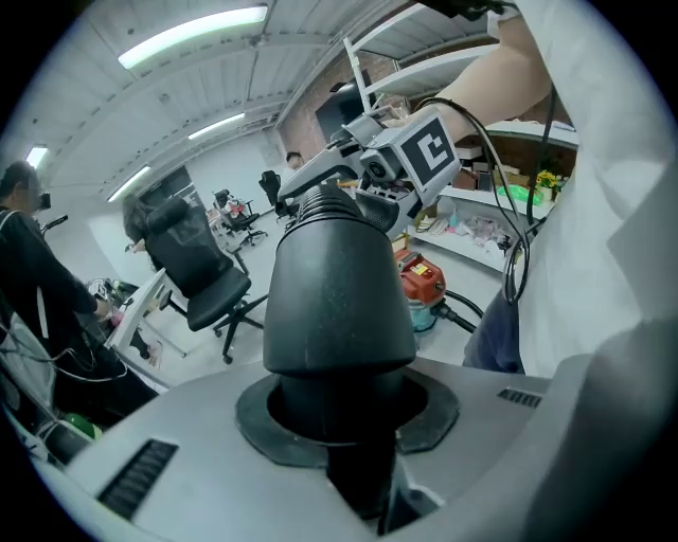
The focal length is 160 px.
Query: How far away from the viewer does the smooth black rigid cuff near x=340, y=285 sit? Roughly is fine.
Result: 6 centimeters
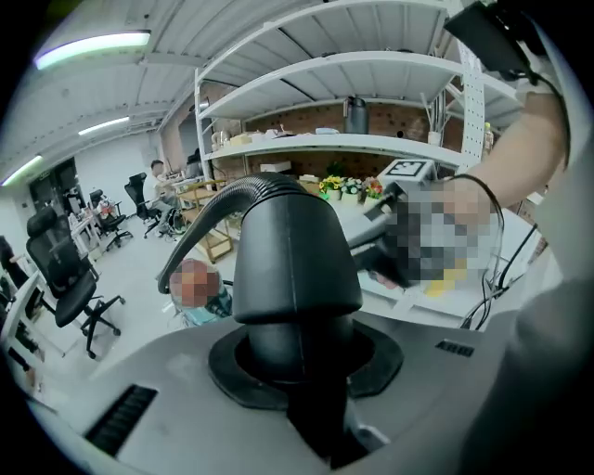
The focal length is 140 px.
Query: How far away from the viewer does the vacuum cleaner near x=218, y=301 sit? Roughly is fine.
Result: 66 centimeters
